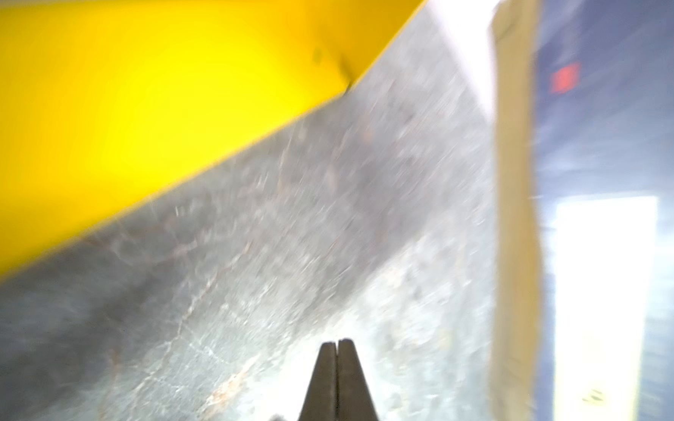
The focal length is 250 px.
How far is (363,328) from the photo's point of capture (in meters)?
0.213

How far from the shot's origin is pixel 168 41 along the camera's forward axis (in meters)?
0.180

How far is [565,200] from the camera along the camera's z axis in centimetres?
10.3

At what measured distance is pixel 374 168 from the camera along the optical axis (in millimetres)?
276

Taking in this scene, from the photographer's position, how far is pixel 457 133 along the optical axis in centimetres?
40.0

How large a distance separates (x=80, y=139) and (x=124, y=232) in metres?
0.052

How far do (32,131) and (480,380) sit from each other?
0.399m

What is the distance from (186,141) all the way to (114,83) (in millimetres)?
49

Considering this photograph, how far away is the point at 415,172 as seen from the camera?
1.031ft

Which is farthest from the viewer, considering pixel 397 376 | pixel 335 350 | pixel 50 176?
pixel 397 376

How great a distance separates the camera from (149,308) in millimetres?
144

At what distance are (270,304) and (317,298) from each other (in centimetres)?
3.7

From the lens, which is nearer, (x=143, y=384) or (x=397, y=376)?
(x=143, y=384)

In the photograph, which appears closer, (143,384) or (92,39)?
(143,384)

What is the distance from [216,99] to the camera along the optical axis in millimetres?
189

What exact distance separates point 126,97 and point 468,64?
51.5cm

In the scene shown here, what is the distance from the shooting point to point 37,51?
0.456ft

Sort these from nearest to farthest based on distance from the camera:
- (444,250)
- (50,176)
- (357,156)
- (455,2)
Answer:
(50,176), (357,156), (444,250), (455,2)

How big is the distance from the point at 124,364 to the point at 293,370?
3.84 inches

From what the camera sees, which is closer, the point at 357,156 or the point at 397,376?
the point at 397,376

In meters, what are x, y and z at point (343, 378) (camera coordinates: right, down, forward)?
(0.002, 0.045, 0.073)

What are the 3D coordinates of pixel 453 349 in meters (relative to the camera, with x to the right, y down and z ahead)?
(0.118, 0.133, 0.263)

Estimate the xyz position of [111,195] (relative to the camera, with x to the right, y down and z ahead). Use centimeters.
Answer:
(-12.7, -0.8, 14.1)
